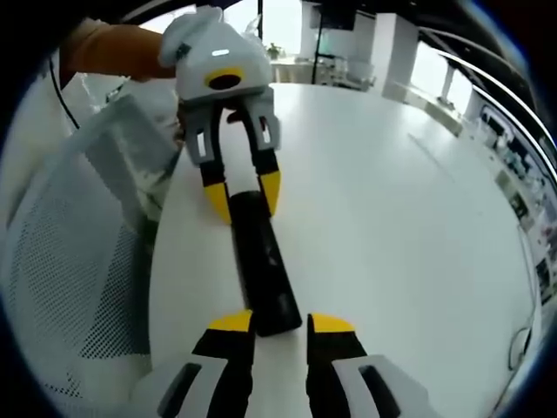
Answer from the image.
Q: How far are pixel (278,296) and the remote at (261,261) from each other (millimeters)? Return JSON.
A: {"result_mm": 33}
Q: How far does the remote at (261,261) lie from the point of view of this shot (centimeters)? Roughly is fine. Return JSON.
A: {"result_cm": 16}
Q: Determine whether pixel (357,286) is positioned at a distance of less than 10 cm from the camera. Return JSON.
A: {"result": false}
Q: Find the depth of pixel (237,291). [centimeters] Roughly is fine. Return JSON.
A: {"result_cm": 16}
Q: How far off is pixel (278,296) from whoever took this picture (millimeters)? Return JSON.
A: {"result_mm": 138}
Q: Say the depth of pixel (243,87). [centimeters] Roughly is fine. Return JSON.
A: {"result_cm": 11}
